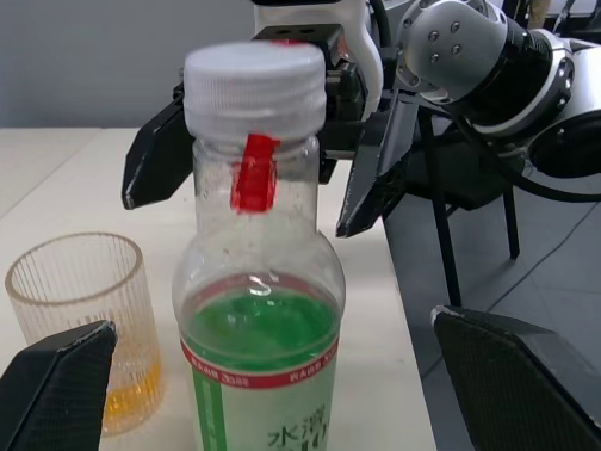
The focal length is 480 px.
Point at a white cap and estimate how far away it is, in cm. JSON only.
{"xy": [246, 88], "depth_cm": 12.0}
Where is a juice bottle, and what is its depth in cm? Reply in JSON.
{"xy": [259, 280], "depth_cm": 15.7}
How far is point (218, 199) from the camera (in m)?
0.145
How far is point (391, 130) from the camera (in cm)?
15.8
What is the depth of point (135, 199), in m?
0.175
